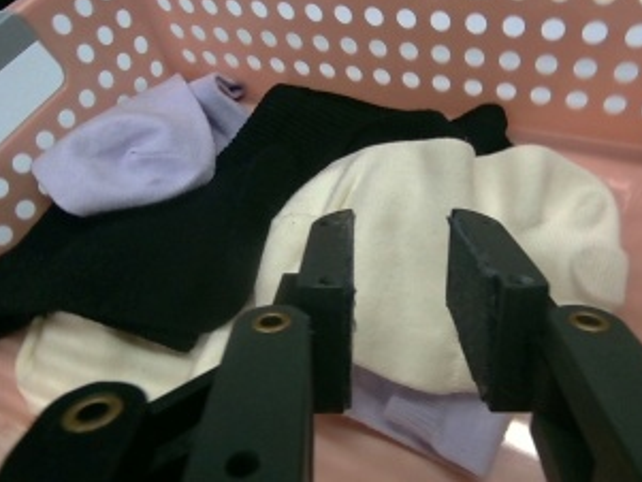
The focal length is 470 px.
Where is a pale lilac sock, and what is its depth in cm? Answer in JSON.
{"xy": [131, 150], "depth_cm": 21.3}
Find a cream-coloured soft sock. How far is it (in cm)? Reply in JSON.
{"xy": [542, 227], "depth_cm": 15.3}
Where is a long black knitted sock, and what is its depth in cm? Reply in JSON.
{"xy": [180, 235], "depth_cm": 19.4}
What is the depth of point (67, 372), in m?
0.170
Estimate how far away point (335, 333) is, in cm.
7.6
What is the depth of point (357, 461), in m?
0.152
